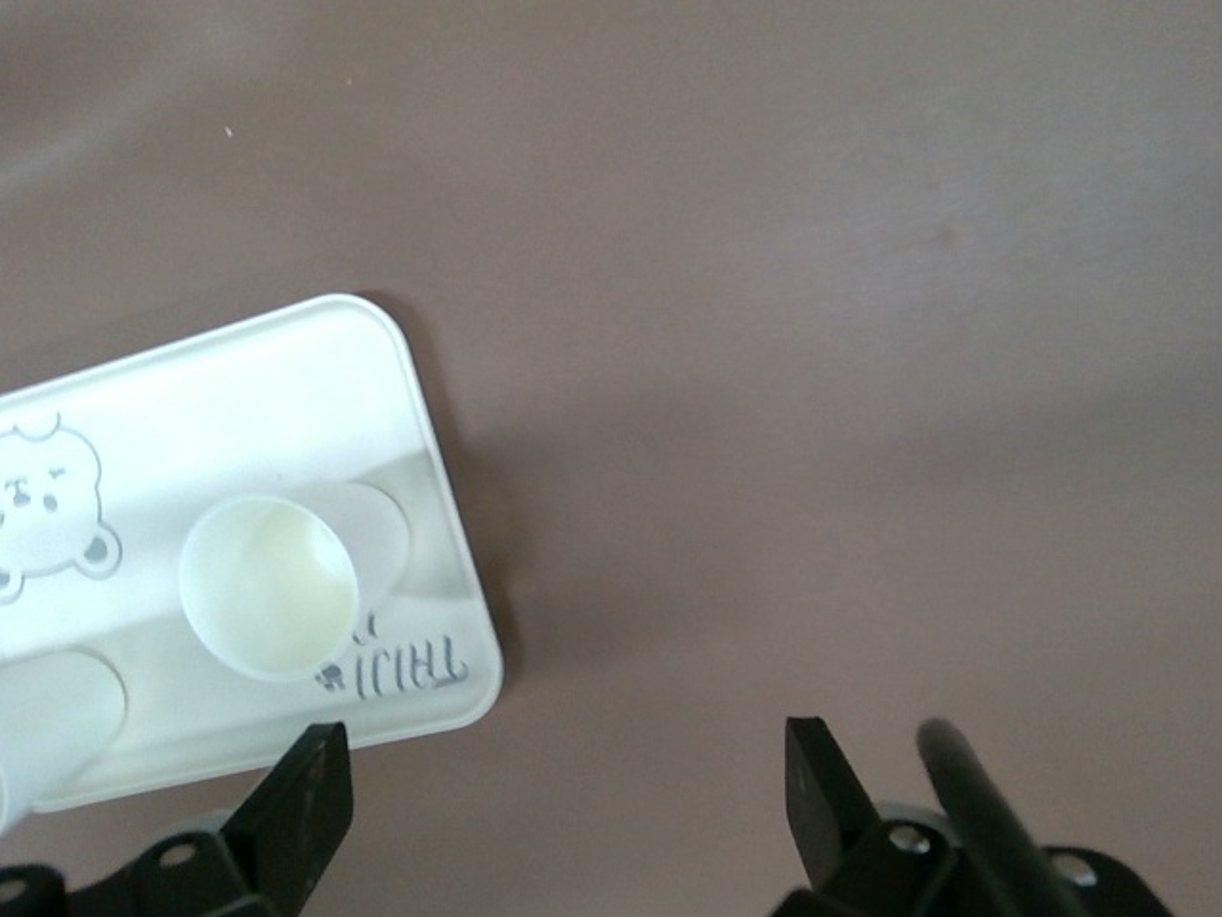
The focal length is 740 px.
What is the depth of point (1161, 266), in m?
0.312
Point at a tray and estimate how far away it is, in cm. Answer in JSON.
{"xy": [294, 396], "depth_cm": 36.0}
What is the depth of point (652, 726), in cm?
37.1
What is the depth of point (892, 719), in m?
0.356
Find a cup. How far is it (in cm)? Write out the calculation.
Location: (277, 572)
Endpoints: (182, 600), (401, 567)
Apparent size = sqrt((401 - 182)^2 + (600 - 567)^2) = 221 px
Actual size ≈ 9.2 cm
Distance from the camera = focal length * actual size / apparent size = 740 * 9.2 / 221 = 30.8 cm
